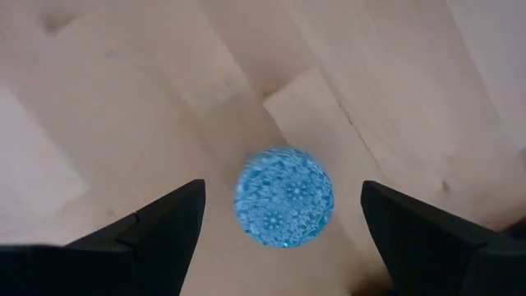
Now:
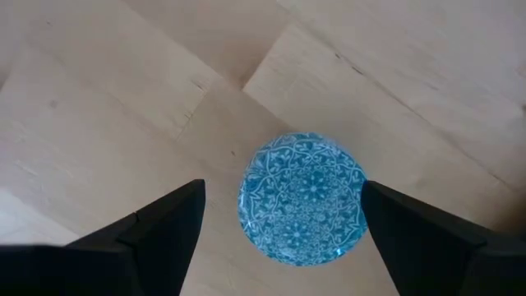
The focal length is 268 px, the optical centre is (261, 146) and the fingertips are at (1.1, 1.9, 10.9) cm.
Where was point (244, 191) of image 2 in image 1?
[247, 176]
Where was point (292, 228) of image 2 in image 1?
[272, 215]
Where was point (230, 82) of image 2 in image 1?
[256, 93]
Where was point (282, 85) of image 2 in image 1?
[294, 110]
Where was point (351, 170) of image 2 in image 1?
[326, 186]
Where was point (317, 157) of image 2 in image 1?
[307, 170]
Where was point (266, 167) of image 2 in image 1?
[269, 165]
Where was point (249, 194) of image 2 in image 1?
[249, 180]
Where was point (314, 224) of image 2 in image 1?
[288, 216]
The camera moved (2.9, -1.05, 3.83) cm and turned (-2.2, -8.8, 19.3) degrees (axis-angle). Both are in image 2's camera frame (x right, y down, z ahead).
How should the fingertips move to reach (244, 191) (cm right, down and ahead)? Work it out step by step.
Match in image 1: (247, 176)
Lens distortion: small
Corrected for the turn = (247, 176) rotated by (2.2, 8.8, -19.3) degrees = (297, 162)
Parallax in x = 297 − 244 = 53 px
Pixels from centre = 297 − 261 = 36 px
Depth = (focal length × move right − pixels from centre × move ahead) / parallax = (268 × 2.9 − 36 × 3.83) / 53 = (777.2 − 137.88) / 53 = 639.32 / 53 = 12.1 cm
Right of the camera = (x − centre x) × depth / focal length = (244 − 261) × 12.1 / 268 = -0.8 cm
Down from the camera = (y − centre y) × depth / focal length = (191 − 146) × 12.1 / 268 = 2.0 cm
Offset = (right, down, depth) − fingertips = (-0.8, 2.0, 12.1) − (1.1, 1.9, 10.9) = (-1.9, 0.1, 1.2) cm
Would the fingertips close on that exact spot? maybe
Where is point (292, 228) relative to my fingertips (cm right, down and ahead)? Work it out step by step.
Match in image 1: (272, 215)
Lens distortion: small
Corrected for the turn = (272, 215) rotated by (2.2, 8.8, -19.3) degrees = (334, 191)
Parallax in x = 334 − 292 = 42 px
Pixels from centre = 334 − 261 = 73 px
Depth = (focal length × move right − pixels from centre × move ahead) / parallax = (268 × 2.9 − 73 × 3.83) / 42 = (777.2 − 279.59) / 42 = 497.61 / 42 = 11.8 cm
Right of the camera = (x − centre x) × depth / focal length = (292 − 261) × 11.8 / 268 = 1.4 cm
Down from the camera = (y − centre y) × depth / focal length = (228 − 146) × 11.8 / 268 = 3.6 cm
Offset = (right, down, depth) − fingertips = (1.4, 3.6, 11.8) − (1.1, 1.9, 10.9) = (0.3, 1.7, 0.9) cm
Would the fingertips close on that exact spot? no
